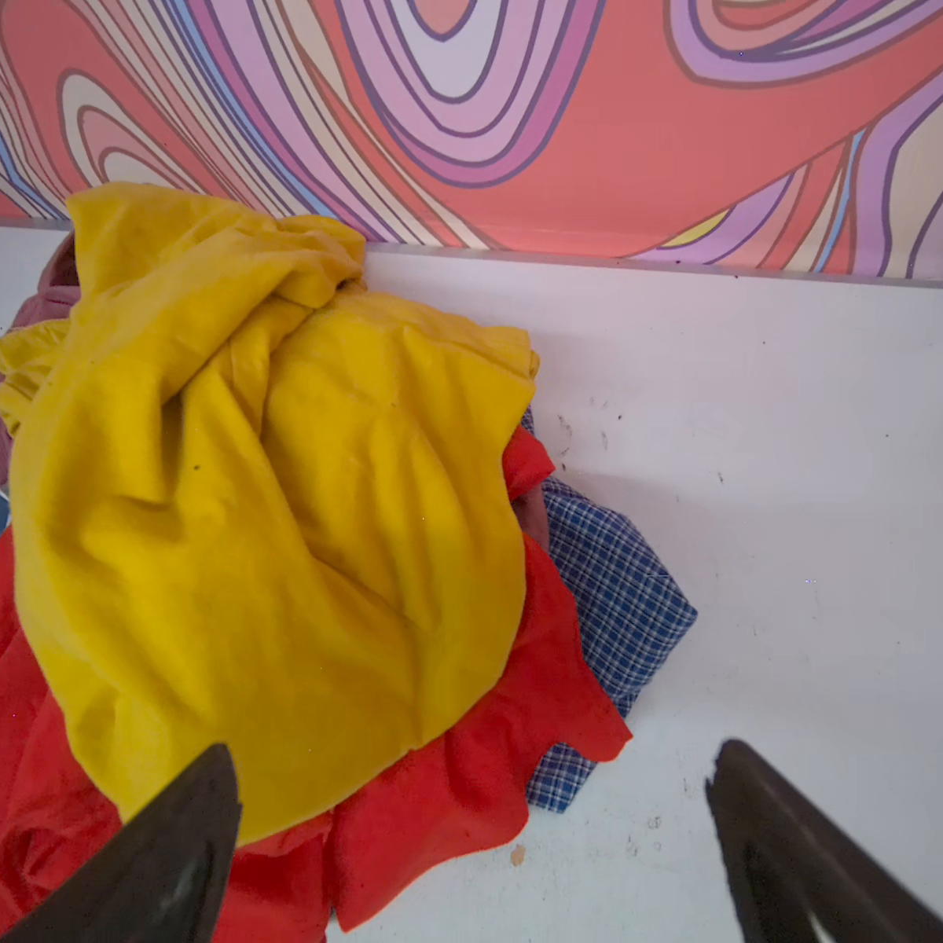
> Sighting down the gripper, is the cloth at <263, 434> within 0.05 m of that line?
no
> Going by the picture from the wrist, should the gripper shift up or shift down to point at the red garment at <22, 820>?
down
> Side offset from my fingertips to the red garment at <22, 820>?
left: 0.135 m
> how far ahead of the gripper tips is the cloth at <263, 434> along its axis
0.109 m
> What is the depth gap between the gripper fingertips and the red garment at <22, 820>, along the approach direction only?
0.039 m
